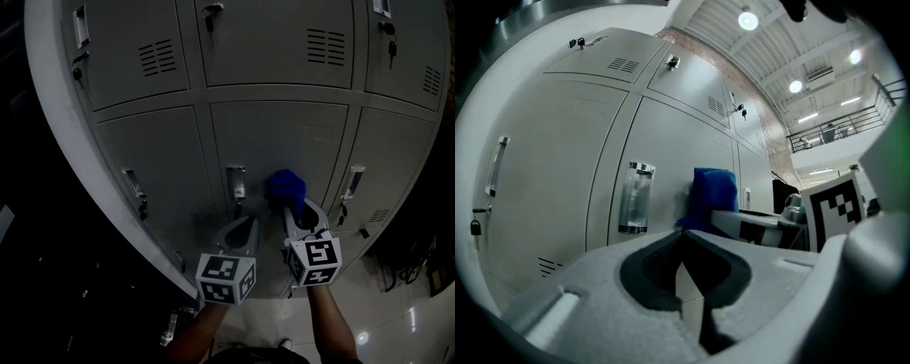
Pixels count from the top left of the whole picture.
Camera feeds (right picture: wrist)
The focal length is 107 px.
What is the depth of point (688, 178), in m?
0.20
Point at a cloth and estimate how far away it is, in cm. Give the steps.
Location: (712, 199)
Opposite edges: (689, 194), (738, 210)
Apparent span = √((738 - 689)² + (210 - 194)²) = 52 px
Physical span ≈ 7.9 cm
Distance = focal length · physical span / apparent span = 107 · 7.9 / 52 = 16.3 cm
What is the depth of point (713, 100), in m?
0.29
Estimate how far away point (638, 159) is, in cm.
16.1
